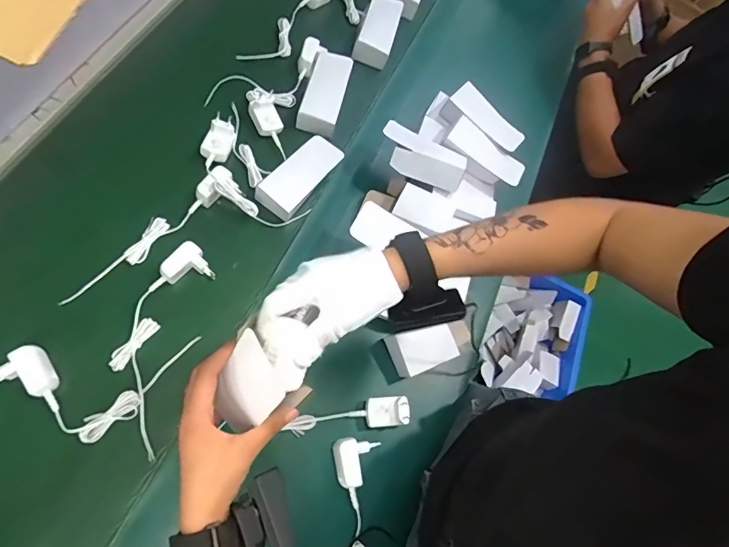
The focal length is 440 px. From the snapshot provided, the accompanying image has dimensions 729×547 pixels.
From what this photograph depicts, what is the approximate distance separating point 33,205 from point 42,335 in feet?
0.710

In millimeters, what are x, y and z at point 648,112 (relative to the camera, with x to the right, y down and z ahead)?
(577, -328, 891)

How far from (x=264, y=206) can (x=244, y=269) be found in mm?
110

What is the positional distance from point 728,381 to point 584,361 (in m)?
0.939

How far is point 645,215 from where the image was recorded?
1.176ft

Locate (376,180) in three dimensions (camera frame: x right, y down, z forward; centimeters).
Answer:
(2.1, -16.5, 77.8)

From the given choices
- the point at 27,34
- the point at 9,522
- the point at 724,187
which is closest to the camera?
the point at 27,34

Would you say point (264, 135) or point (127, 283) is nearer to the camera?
point (127, 283)

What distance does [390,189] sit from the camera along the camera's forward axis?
0.730 m

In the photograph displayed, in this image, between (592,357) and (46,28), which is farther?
(592,357)

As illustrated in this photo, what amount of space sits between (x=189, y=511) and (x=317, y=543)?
290 mm

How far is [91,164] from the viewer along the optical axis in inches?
27.69

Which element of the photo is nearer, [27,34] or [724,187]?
[27,34]

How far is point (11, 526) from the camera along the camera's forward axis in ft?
1.757

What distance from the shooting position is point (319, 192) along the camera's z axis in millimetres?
724

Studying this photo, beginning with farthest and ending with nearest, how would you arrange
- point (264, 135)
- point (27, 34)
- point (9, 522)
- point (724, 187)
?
point (724, 187)
point (264, 135)
point (9, 522)
point (27, 34)

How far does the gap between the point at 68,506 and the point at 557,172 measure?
123.7cm

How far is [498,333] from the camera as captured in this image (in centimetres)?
125.2

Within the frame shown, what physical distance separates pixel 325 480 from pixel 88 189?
581 mm

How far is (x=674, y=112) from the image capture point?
860 millimetres

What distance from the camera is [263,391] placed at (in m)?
0.369

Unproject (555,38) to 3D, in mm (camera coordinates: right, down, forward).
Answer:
(491, -604, 1127)

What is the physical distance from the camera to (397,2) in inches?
33.43
